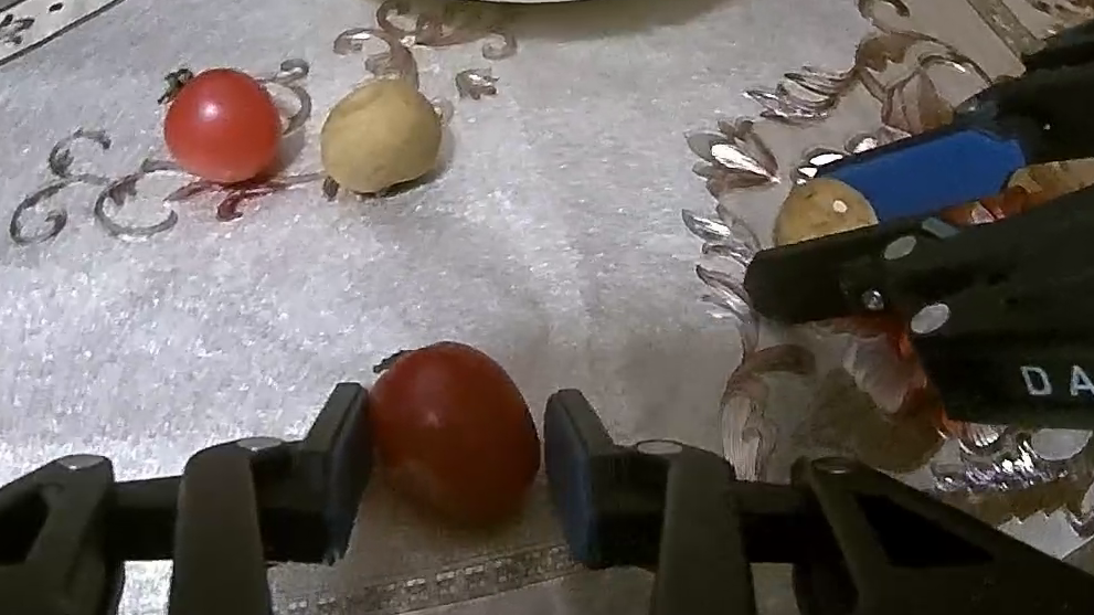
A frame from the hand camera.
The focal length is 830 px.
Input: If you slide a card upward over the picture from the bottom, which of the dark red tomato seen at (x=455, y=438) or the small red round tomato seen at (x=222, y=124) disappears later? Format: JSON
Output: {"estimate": "the small red round tomato"}
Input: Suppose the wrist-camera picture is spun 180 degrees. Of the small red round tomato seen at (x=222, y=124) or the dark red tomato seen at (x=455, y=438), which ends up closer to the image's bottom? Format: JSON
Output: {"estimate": "the small red round tomato"}
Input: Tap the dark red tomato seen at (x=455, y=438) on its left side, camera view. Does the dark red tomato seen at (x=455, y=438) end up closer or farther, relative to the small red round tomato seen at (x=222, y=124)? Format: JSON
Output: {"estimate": "farther"}
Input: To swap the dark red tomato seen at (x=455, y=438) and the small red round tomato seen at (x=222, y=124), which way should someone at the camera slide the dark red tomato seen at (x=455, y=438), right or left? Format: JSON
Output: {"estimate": "left"}
